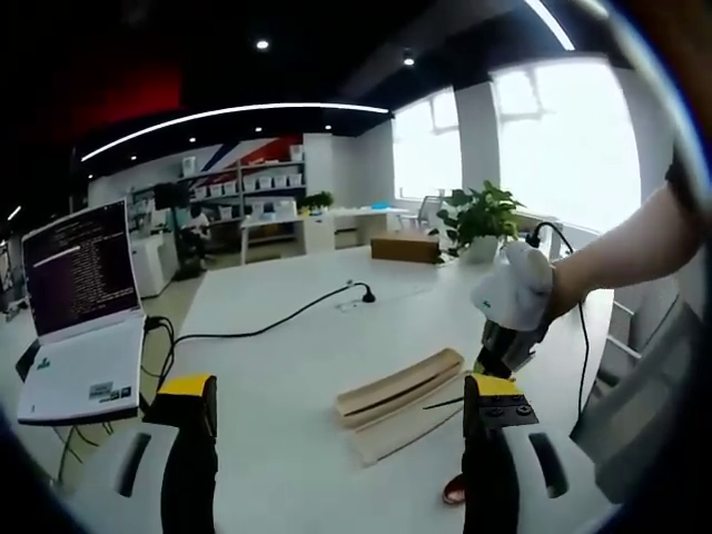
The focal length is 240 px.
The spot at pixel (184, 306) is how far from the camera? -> 2.364 m
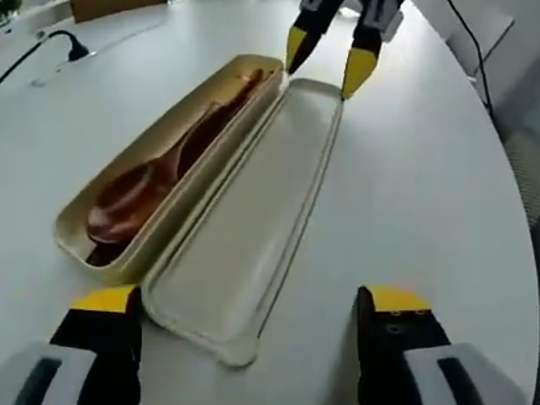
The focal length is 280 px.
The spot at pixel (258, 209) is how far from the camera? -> 0.159 m
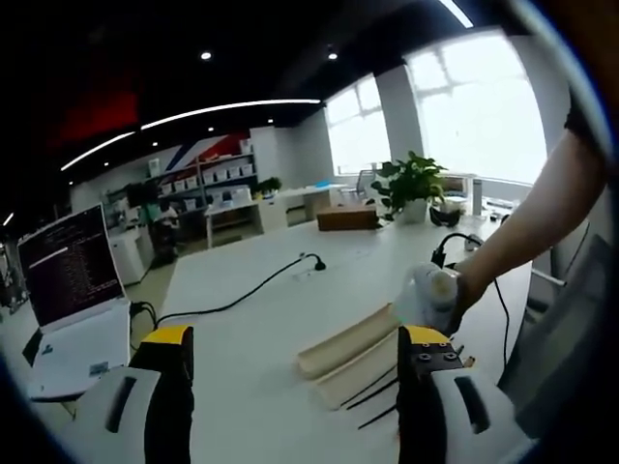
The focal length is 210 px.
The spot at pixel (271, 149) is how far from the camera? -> 5.800 m
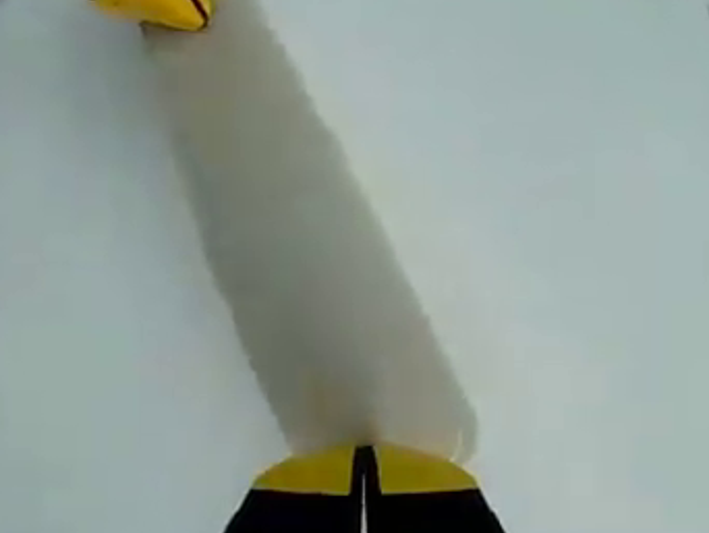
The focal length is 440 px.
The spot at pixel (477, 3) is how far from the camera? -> 0.185 m
